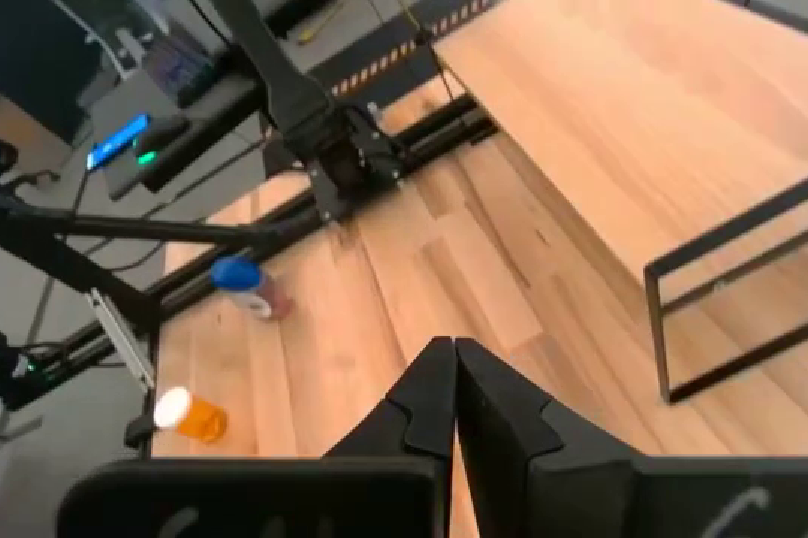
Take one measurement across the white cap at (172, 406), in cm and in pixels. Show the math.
Real size ≈ 4.3 cm
Opposite edges: (172, 387), (172, 428)
Apparent size = 428 - 387 = 41 px
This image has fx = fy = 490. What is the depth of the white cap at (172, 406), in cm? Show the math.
Distance from the camera = focal length · real size / apparent size = 490 · 4.3 / 41 = 51.4 cm
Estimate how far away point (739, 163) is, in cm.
29.7
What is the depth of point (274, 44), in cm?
55.2
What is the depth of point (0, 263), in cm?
320.4
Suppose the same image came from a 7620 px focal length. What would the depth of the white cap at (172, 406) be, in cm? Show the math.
Distance from the camera = focal length · real size / apparent size = 7620 · 4.3 / 41 = 799.2 cm
